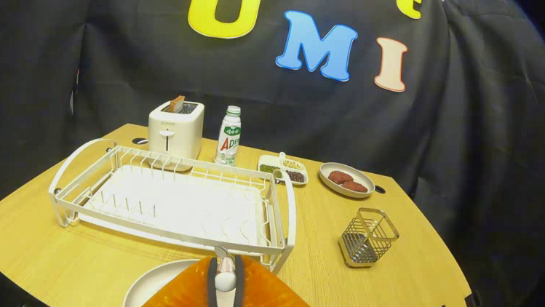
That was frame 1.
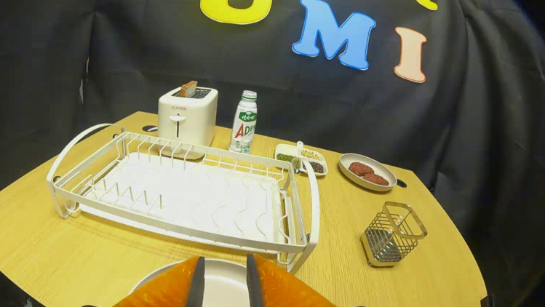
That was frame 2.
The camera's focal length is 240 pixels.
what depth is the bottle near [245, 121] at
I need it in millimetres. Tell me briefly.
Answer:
It's 575 mm away.
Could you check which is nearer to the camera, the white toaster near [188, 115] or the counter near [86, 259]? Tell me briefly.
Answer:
It's the counter.
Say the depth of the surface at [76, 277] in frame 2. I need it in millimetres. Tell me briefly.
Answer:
Its depth is about 193 mm.
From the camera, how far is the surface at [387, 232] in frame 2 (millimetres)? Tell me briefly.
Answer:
I'd estimate 408 mm.
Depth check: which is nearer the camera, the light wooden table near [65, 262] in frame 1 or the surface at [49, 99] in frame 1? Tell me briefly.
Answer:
Should be the light wooden table near [65, 262] in frame 1.
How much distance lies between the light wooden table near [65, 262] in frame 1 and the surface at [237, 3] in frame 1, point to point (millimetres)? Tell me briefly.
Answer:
My estimate is 1100 mm.
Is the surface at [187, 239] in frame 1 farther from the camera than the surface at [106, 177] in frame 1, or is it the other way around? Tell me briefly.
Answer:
The surface at [106, 177] in frame 1.
